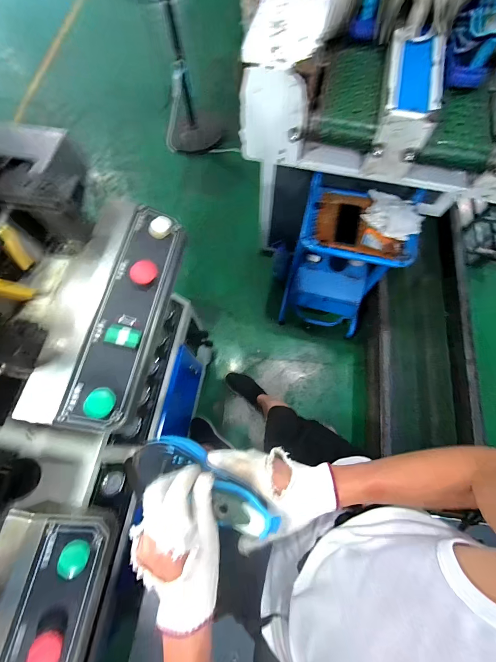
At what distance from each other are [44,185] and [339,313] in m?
1.244

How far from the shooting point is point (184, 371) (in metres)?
0.885

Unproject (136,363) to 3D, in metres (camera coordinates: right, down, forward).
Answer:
(-0.193, 0.056, 0.478)

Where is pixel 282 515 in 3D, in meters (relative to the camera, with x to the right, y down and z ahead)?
(0.045, 0.242, 0.363)

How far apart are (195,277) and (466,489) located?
138.7cm

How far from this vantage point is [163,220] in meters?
0.541

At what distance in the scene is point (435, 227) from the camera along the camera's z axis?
1.418m

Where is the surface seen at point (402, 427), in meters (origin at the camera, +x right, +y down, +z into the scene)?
(0.613, 0.381, 1.101)

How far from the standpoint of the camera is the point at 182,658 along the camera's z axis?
286mm

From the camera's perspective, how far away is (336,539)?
0.394m

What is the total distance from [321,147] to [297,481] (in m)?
0.748

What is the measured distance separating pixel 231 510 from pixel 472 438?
1201mm

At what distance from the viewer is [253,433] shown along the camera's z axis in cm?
127.2

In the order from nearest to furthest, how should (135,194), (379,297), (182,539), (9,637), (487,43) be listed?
1. (182,539)
2. (9,637)
3. (487,43)
4. (379,297)
5. (135,194)

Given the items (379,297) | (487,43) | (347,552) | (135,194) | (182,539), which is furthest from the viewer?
(135,194)

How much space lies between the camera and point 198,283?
1.501 metres

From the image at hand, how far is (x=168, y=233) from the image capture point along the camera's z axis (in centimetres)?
54.9

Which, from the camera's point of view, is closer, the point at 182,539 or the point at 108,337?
the point at 182,539

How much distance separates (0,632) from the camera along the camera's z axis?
15.34 inches

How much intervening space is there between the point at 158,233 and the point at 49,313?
239mm

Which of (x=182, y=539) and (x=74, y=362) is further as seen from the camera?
(x=74, y=362)

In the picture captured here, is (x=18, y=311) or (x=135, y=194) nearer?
(x=18, y=311)

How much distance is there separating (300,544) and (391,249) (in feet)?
2.818
